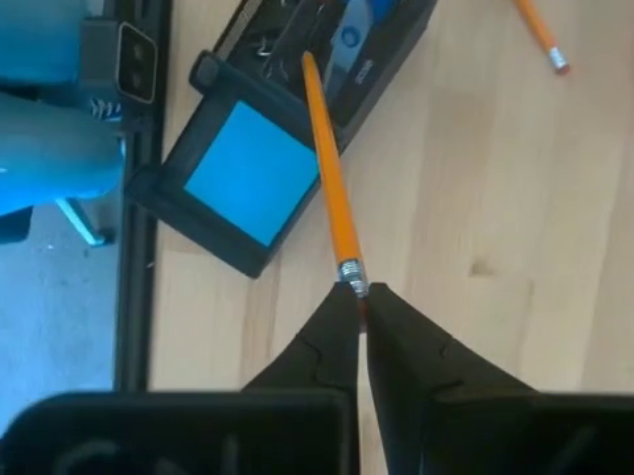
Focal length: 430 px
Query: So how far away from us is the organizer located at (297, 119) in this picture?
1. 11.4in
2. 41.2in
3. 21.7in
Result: 1
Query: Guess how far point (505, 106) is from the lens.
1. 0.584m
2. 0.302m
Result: 2
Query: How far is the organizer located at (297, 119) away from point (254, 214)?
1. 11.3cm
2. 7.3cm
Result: 2
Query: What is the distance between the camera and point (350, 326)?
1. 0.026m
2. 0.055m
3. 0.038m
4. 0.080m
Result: 4
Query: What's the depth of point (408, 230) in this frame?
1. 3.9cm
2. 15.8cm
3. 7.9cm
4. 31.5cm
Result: 4
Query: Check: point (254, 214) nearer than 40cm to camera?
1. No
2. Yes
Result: 2
